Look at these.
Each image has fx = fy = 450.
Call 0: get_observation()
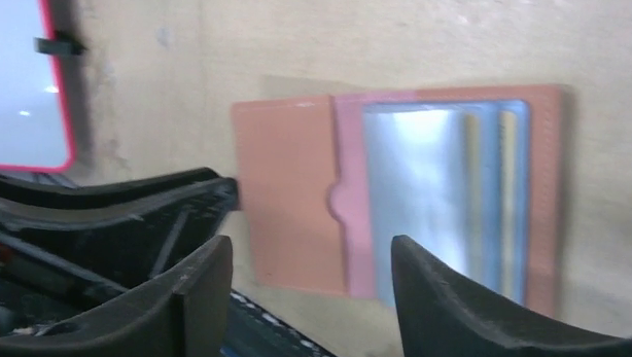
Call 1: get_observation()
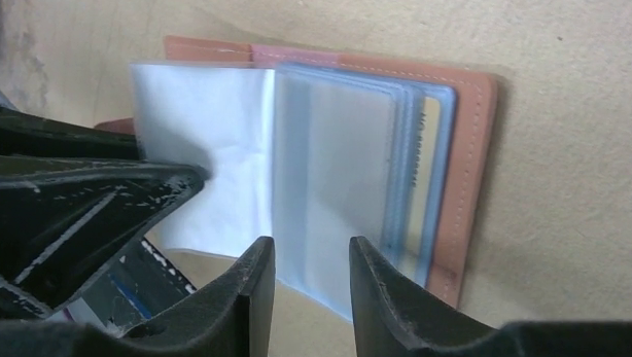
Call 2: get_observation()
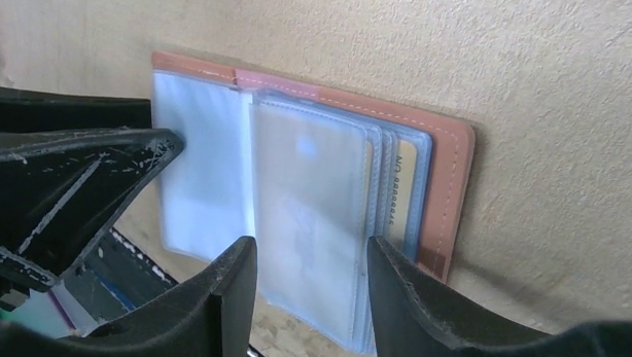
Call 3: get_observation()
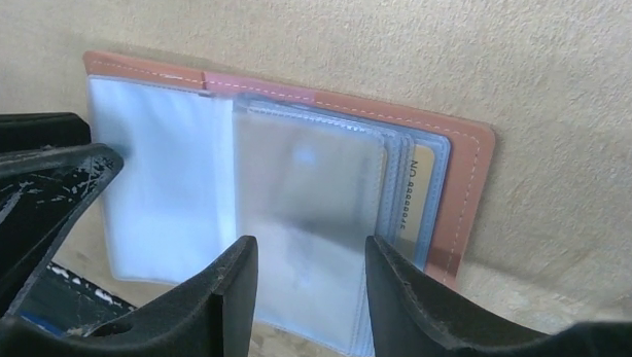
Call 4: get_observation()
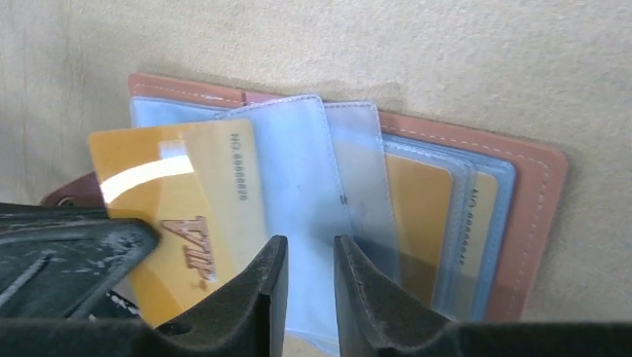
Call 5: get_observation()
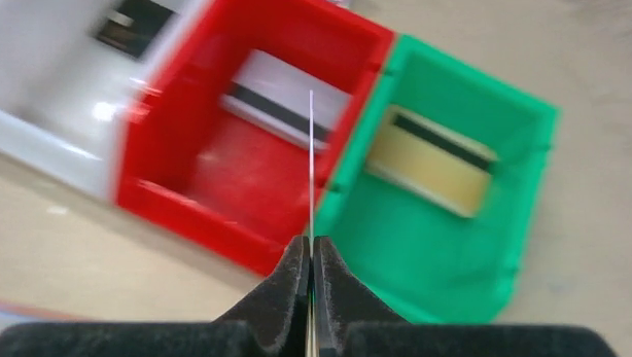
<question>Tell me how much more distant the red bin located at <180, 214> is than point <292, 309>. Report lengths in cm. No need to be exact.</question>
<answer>19cm.</answer>
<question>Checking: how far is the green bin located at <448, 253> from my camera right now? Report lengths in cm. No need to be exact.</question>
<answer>33cm.</answer>
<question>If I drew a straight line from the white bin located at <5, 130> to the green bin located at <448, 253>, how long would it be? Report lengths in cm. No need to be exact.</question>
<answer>31cm.</answer>
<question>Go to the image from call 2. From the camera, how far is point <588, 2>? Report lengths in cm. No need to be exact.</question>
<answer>10cm.</answer>
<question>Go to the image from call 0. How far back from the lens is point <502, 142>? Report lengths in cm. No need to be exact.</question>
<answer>17cm.</answer>
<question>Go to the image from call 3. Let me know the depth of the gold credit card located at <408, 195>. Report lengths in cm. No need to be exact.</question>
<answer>15cm.</answer>
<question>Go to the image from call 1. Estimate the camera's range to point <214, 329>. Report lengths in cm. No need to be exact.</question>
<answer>7cm.</answer>
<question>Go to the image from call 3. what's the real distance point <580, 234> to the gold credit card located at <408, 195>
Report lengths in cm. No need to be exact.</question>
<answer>5cm.</answer>
